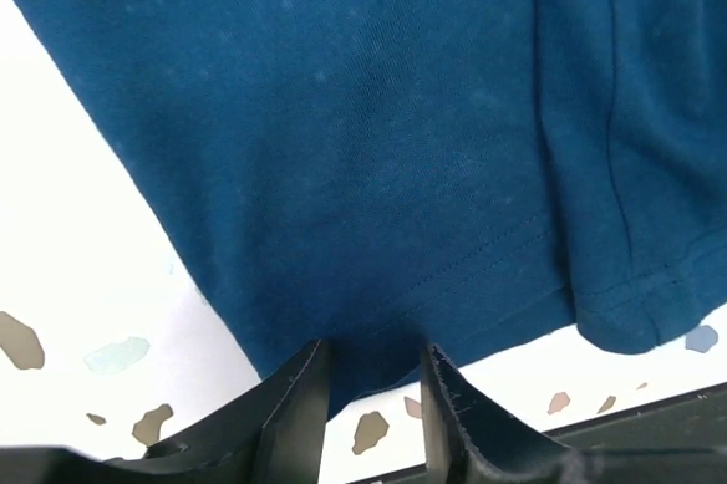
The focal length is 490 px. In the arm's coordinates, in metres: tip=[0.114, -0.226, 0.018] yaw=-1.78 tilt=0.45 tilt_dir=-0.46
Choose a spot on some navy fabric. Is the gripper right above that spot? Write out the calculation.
Navy fabric: at (385, 162)
Going straight down, the gripper lands at: (371, 340)
Error right in the image: about 0.004 m
Error up in the image: about 0.056 m
Image right, in the arm's axes = (cos(yaw), sin(yaw)) = (cos(-1.78), sin(-1.78)) = (-0.208, -0.978)
Image up, in the arm's axes = (-sin(yaw), cos(yaw)) = (0.978, -0.208)
Move = error right * image right + error up * image up = 0.004 * (-0.208, -0.978) + 0.056 * (0.978, -0.208) = (0.054, -0.016) m
Target = tip + move = (0.114, -0.226) + (0.054, -0.016) = (0.168, -0.242) m
Length of the move = sqrt(0.054^2 + (-0.016)^2) = 0.056 m
Lined up (within 0.02 m)? 0.056 >= 0.02, so no
